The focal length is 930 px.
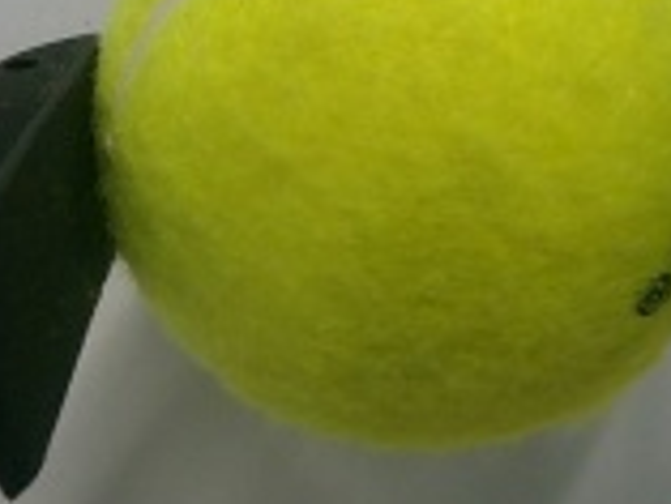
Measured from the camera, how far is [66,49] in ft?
0.34

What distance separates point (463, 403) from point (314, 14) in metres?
0.04

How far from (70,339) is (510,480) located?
6.7 centimetres

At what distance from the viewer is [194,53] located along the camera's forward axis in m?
0.08

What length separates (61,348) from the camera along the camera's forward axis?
9.6cm

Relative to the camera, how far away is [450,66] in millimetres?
78

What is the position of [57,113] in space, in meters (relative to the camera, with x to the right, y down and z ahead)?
(-0.028, -0.014, 0.092)

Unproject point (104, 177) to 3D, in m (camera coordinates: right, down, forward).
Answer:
(-0.025, -0.008, 0.100)

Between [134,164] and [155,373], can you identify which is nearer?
[134,164]

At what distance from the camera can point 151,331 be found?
0.13 meters

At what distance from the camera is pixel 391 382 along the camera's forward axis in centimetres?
9.0

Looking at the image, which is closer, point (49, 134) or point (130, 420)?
point (49, 134)

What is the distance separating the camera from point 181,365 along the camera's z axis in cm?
13.3

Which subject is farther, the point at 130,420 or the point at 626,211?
the point at 130,420

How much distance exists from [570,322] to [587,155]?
1.6 cm

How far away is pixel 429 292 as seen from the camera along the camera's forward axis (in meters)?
0.08

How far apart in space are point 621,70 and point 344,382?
0.128 feet

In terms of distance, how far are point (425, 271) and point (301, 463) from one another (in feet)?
0.18

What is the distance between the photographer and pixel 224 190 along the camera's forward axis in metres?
0.09

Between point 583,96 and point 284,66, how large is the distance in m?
0.03

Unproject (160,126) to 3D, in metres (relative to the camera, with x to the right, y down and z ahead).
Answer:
(-0.017, -0.012, 0.089)
